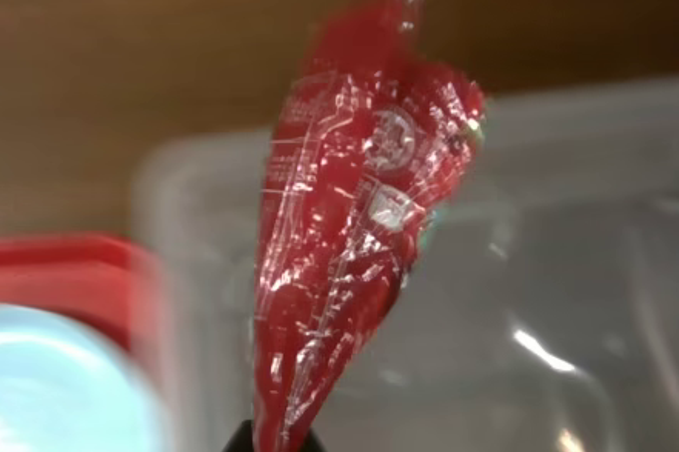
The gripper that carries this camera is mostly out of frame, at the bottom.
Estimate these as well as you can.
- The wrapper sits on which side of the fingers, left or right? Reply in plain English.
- The wrapper? right.
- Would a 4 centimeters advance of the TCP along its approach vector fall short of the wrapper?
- No.
